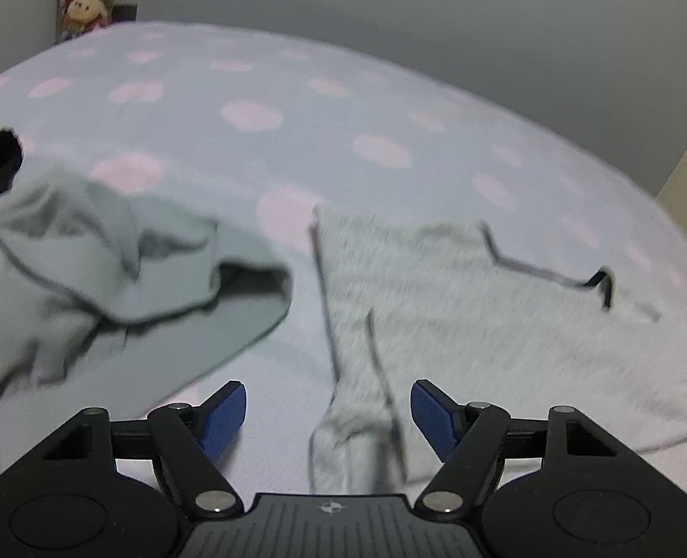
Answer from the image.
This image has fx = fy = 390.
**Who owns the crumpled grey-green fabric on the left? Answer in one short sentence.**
I can't tell who owns it from the photo.

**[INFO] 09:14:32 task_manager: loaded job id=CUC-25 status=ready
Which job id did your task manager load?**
Job id CUC-25

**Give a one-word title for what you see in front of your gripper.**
Laundry

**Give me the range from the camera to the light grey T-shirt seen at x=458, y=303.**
about 25.4 centimeters

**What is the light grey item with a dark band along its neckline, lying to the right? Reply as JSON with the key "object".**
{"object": "shirt"}

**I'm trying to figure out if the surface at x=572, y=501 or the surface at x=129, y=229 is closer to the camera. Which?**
the surface at x=572, y=501

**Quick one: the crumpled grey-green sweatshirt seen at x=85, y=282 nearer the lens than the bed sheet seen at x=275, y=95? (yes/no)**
yes

